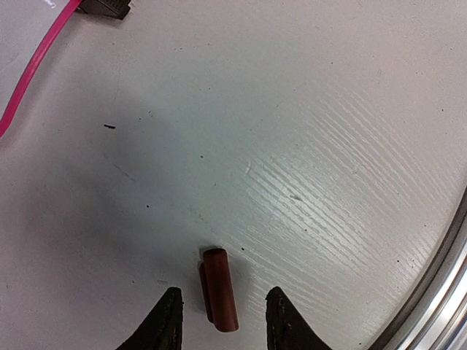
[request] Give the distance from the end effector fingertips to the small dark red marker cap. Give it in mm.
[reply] 12
